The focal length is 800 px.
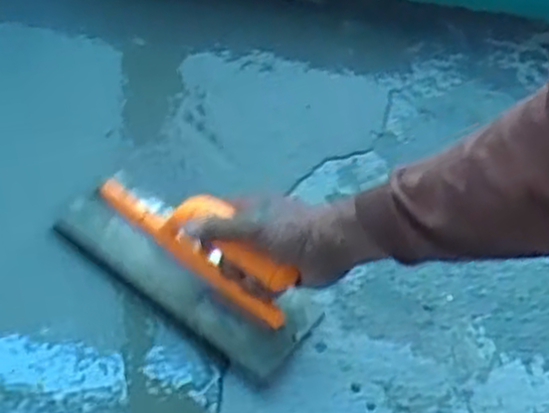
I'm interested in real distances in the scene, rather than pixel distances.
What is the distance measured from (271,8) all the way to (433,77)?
23.1cm

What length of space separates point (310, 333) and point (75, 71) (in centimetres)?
59.7

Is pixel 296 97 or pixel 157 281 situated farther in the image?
pixel 296 97

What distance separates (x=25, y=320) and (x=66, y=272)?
6.2cm

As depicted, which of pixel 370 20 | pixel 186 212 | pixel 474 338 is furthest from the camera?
pixel 370 20

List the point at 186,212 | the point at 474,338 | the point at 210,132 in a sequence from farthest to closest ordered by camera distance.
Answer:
the point at 210,132 > the point at 474,338 > the point at 186,212

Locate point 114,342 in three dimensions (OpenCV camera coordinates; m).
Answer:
(-0.144, 0.121, 0.727)

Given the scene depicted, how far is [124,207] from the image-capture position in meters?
0.792

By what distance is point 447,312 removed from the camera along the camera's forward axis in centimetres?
80.7

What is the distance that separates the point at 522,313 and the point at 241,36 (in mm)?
462

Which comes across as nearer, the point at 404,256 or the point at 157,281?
the point at 404,256

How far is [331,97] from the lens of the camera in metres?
1.018

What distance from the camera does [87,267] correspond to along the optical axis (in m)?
0.770

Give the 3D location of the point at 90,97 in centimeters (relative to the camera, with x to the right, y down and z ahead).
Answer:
(-28.5, -16.9, 121.9)

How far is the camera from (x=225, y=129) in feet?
3.160

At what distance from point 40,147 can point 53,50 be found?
0.227 metres

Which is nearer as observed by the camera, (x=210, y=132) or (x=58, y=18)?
(x=210, y=132)

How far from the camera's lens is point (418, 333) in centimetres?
78.8

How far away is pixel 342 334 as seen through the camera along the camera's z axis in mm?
774

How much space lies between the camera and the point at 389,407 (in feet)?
2.427

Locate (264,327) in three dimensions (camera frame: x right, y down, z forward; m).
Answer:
(-0.010, 0.112, 0.769)

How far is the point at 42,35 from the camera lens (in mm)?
1086

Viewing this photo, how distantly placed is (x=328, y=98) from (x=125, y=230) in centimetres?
35.2
